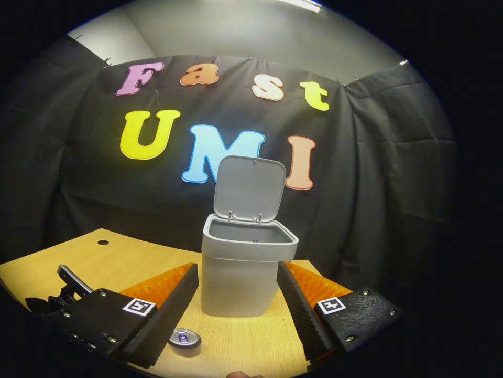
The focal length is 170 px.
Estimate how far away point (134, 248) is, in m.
0.562
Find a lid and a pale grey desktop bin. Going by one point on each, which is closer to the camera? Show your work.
Lid: pixel (251, 176), depth ≈ 46.1 cm
Pale grey desktop bin: pixel (263, 244), depth ≈ 27.4 cm
Comparison: 27.4 < 46.1
Closer to the camera: pale grey desktop bin
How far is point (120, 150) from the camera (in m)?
0.633
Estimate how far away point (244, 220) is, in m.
0.488
